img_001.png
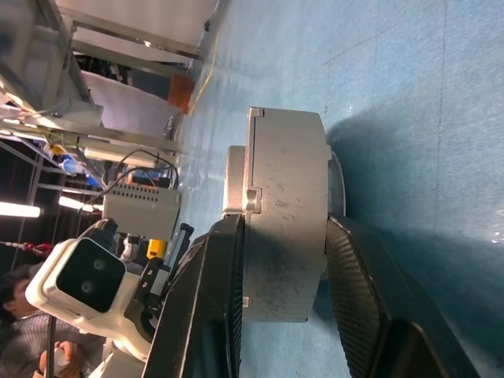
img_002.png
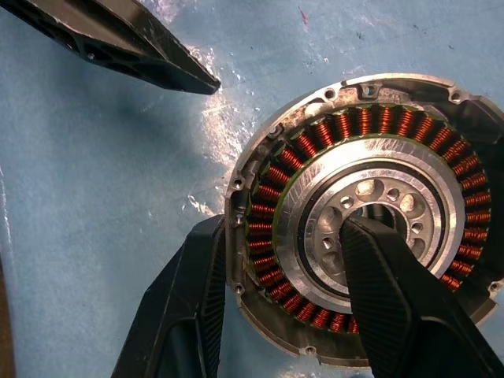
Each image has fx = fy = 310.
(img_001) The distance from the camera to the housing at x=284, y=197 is 10cm.
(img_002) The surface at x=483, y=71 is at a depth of 16cm.
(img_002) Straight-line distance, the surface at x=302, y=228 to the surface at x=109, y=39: 8cm.
